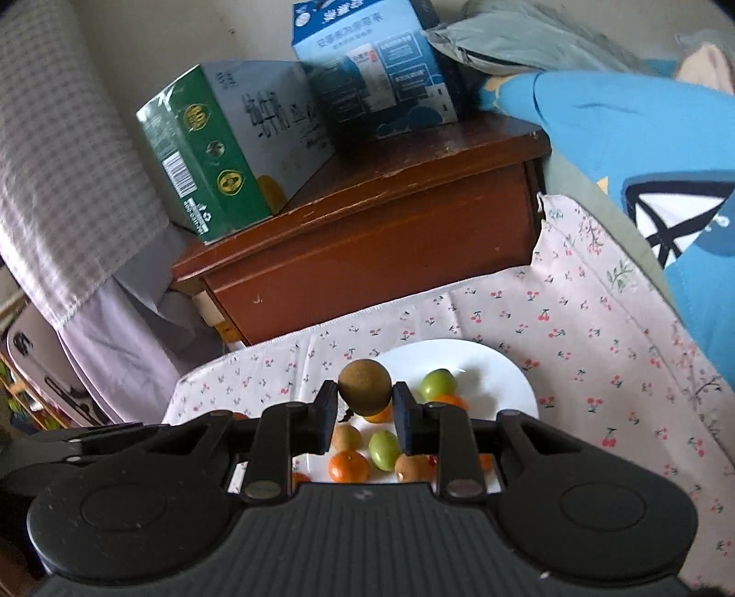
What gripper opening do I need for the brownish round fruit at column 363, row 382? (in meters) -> 0.022 m
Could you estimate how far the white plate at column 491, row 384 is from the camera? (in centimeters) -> 28.7 cm
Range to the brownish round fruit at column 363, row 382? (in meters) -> 0.141 m
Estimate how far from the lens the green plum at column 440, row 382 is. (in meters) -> 0.286 m
